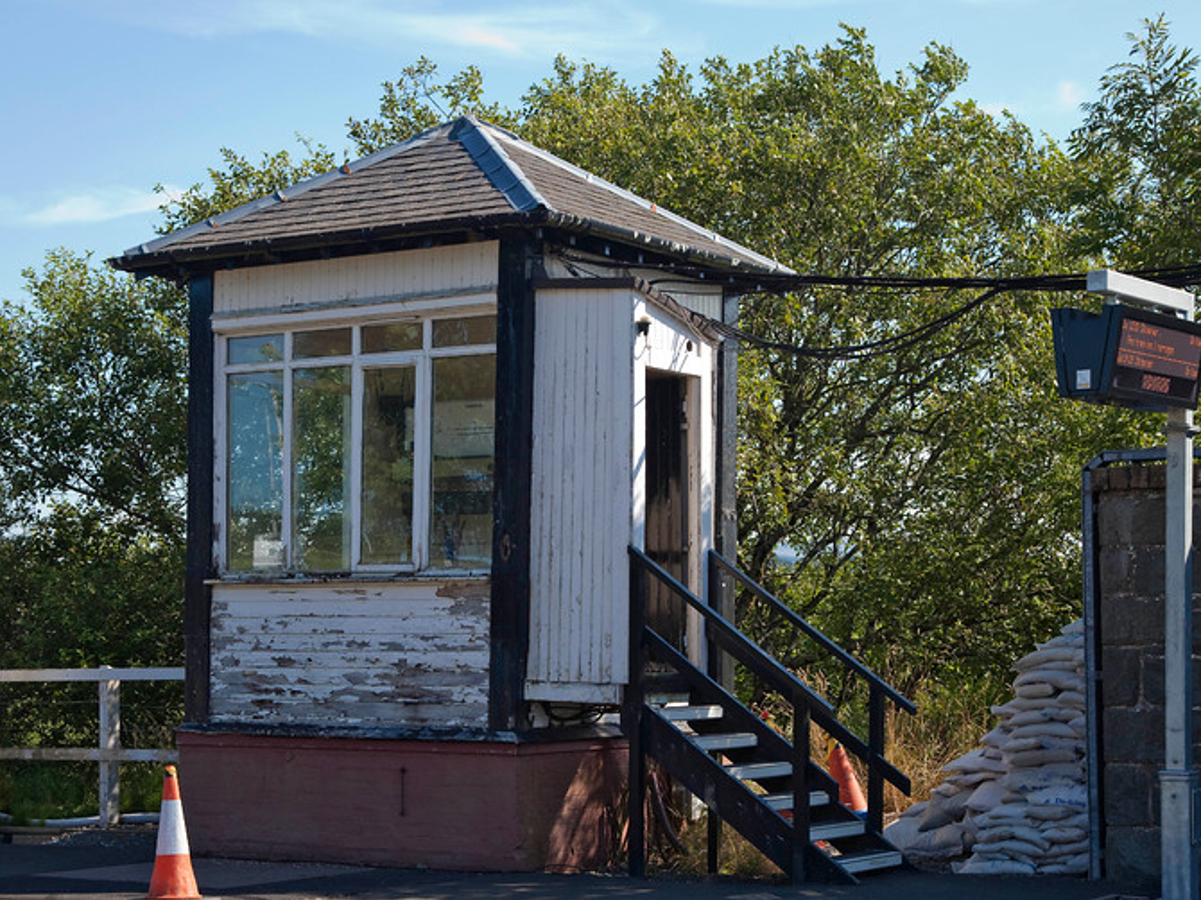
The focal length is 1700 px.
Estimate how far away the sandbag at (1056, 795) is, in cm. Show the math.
Opposite edges: (1027, 793), (1087, 800)
Physical size ≈ 37.8 cm
Size in pixels = √((1087 − 1027)² + (800 − 793)²) = 60 px
Depth = focal length × physical size ÷ size in pixels = 1700 × 37.8 ÷ 60 = 1071.0 cm
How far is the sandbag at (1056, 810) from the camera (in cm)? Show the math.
Opposite edges: (1025, 813), (1086, 810)
Physical size ≈ 37.9 cm
Size in pixels = √((1086 − 1025)² + (813 − 810)²) = 61 px
Depth = focal length × physical size ÷ size in pixels = 1700 × 37.9 ÷ 61 = 1056.2 cm
